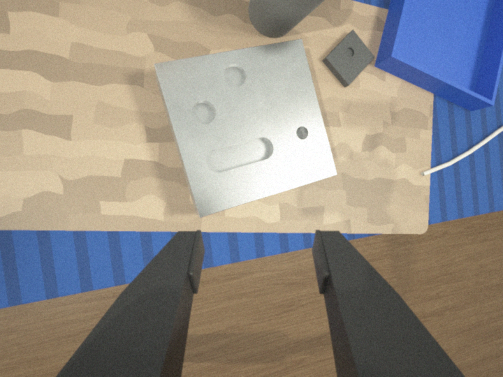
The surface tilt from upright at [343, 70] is 89 deg.
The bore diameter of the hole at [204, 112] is 1 inch.
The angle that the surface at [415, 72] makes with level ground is 89 deg.
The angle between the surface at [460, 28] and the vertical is 90 deg.
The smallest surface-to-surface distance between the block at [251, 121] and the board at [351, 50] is 2 inches.
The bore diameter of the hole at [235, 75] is 1 inch.
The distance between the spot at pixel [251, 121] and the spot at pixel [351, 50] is 8 inches.
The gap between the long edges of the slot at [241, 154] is 1 inch.
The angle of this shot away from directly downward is 15 deg.
